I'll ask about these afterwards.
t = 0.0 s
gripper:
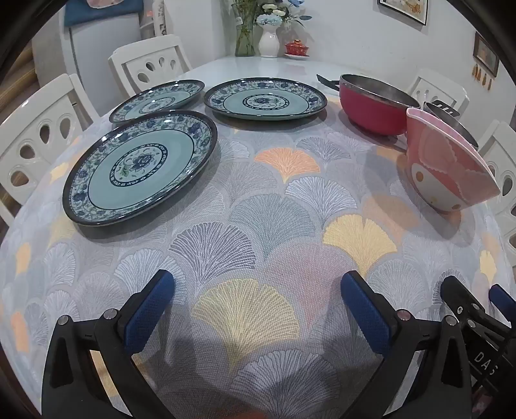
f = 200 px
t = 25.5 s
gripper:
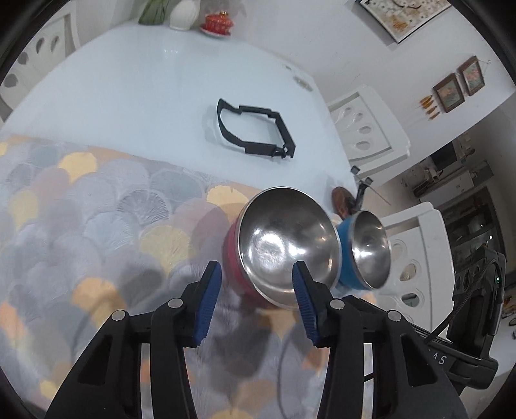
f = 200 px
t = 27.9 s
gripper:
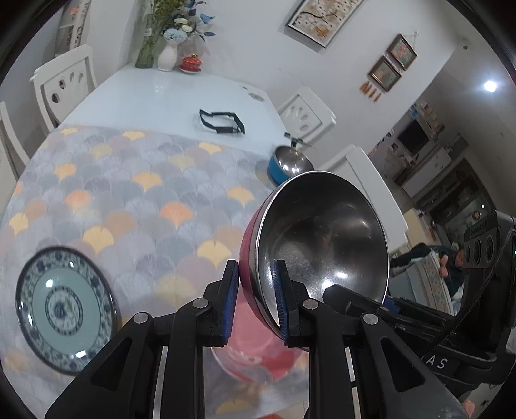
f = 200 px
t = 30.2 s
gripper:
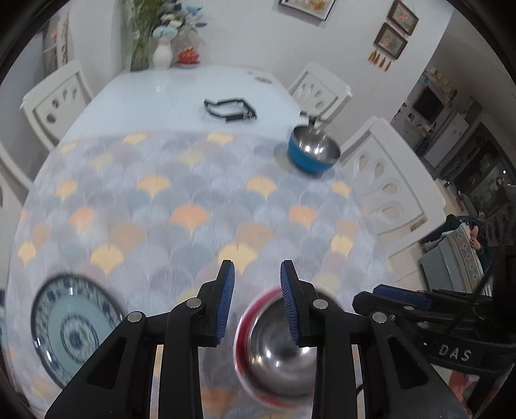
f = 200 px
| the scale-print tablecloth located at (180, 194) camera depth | 30.3 centimeters |
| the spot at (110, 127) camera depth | 35.9 centimeters |
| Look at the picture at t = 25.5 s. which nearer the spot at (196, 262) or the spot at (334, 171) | the spot at (196, 262) |
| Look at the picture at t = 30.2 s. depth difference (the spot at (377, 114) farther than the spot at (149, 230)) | 91.6 centimeters |
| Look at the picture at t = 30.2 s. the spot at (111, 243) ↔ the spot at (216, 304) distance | 23.9 centimeters |
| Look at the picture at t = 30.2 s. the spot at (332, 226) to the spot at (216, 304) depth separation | 27.0 centimeters |
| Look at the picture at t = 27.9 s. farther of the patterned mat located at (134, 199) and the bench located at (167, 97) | the bench |
